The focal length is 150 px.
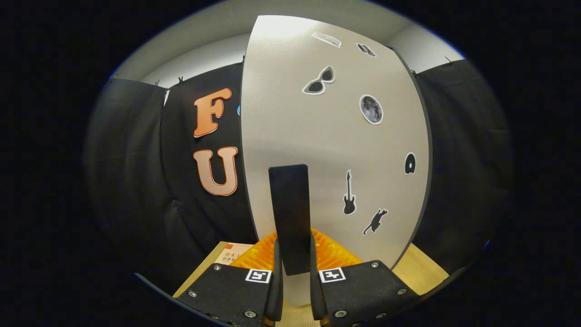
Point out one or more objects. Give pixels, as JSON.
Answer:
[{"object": "dark flat handle", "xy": [291, 213]}, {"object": "black cloth wall", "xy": [136, 181]}, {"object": "shoe cabinet door", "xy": [327, 150]}]

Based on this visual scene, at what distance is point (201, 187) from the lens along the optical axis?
581mm

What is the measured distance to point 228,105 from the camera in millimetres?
560

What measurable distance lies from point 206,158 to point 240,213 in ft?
1.047

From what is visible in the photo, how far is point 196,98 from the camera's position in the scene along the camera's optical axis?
0.532m

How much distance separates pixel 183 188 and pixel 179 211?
0.143 meters

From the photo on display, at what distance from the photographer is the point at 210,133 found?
0.565m

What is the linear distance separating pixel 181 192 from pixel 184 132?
0.322 metres

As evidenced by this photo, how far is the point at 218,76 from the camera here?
1.750ft

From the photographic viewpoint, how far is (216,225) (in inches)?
24.00

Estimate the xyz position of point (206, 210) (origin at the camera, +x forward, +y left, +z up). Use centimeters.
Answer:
(59.0, 41.3, -21.9)

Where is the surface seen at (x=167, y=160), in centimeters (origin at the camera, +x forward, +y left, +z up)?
(51.9, 60.7, 5.2)

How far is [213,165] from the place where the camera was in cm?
58.2

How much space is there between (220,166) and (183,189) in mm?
241

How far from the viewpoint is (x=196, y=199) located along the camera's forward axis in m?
0.572
